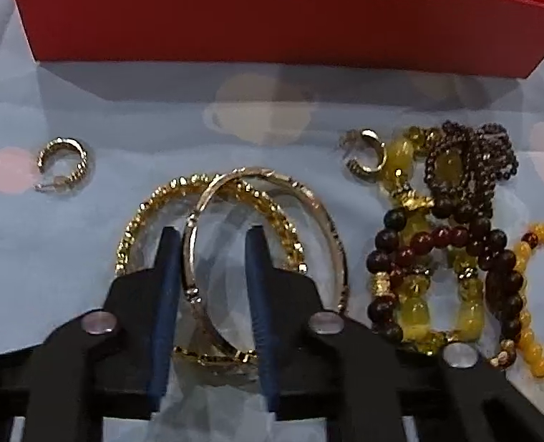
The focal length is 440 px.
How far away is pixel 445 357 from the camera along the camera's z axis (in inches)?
2.84

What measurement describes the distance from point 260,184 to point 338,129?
1.56 inches

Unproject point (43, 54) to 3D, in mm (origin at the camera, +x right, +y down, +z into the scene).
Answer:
(-86, -61, 141)

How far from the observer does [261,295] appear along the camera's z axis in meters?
0.10

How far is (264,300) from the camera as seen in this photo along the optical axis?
3.67 inches

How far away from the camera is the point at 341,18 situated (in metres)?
0.15

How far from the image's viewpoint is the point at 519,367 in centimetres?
14.3

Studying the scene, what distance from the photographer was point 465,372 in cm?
6.9

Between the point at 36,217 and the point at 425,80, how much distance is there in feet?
0.55

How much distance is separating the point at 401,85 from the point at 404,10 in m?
0.04

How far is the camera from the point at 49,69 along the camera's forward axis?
14.5 centimetres

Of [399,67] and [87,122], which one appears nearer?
[87,122]

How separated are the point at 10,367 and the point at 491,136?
181mm

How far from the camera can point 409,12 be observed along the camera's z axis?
147 mm

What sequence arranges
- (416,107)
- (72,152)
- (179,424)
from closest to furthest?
(179,424) < (72,152) < (416,107)

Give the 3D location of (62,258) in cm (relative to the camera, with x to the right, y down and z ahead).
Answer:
(-6.3, 1.4, 12.4)

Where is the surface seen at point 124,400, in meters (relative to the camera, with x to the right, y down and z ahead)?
(-0.023, 0.031, 0.067)

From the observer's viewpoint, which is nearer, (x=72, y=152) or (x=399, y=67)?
(x=72, y=152)

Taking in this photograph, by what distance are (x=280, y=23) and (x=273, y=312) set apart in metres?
0.11

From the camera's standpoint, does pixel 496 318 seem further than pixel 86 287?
Yes

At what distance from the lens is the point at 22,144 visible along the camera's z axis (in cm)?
13.3

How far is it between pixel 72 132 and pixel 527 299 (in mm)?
183

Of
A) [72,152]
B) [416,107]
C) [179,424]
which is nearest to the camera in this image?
[179,424]
